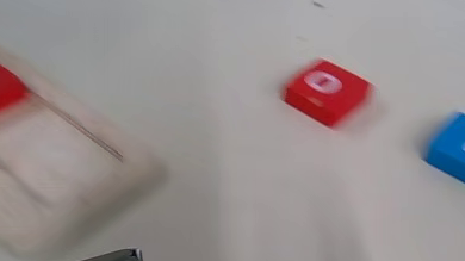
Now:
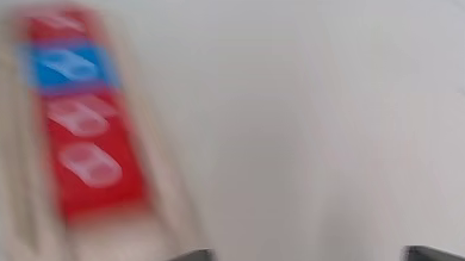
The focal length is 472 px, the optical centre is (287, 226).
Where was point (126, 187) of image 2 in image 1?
moved
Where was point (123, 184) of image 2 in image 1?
moved
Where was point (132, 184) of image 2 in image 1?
moved
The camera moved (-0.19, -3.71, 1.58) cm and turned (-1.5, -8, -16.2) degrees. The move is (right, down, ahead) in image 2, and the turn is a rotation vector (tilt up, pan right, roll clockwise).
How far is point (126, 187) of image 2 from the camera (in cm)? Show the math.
Same point in image 1: it moved, so can't triangulate
Depth ≈ 14.4 cm
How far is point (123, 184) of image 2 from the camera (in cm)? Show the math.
Same point in image 1: it moved, so can't triangulate
Depth ≈ 14.4 cm
